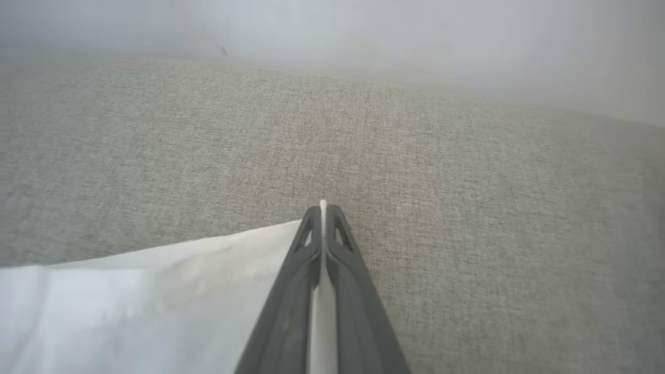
How much distance separates the camera from pixel 616,314? Round it. Tell me briefly. The z-distance from the camera to pixel 616,314 is 0.10 m.
